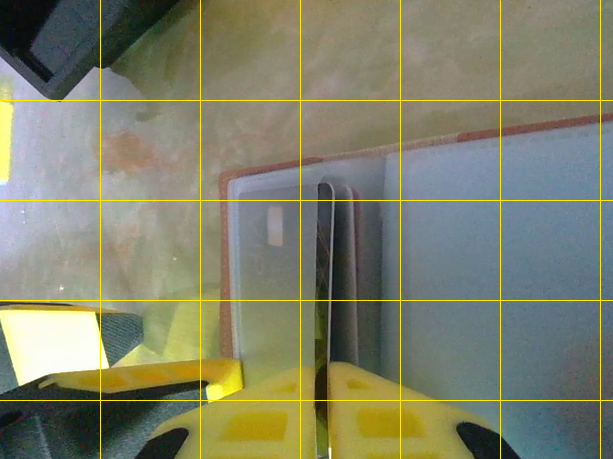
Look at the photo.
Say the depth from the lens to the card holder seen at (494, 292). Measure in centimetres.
About 8.9cm
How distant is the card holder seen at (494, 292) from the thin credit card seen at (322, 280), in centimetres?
About 4.2cm
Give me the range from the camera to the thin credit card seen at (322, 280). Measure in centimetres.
About 10.5cm
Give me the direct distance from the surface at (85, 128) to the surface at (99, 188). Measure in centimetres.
About 5.3cm
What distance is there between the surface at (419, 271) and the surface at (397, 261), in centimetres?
About 0.7cm
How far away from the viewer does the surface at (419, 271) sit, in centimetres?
About 10.1cm
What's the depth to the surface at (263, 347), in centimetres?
About 13.7cm
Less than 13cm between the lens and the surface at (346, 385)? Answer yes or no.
Yes
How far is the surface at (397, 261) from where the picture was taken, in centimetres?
About 10.5cm
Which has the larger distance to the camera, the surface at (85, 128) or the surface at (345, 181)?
The surface at (85, 128)
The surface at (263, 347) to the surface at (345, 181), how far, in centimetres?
About 6.4cm
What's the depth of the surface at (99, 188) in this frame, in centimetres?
About 25.3cm
